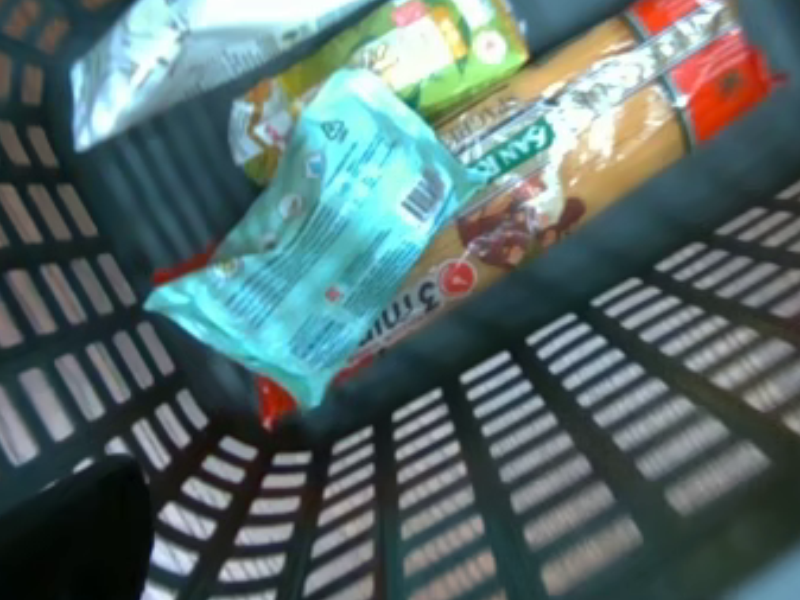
- end effector lateral offset to the green packet seen at [440, 39]: 0.032 m to the left
- the teal packet seen at [286, 297] offset from gripper (L/R): 0.094 m to the left
- the green packet seen at [440, 39] approach depth from the jaw tips: 0.273 m
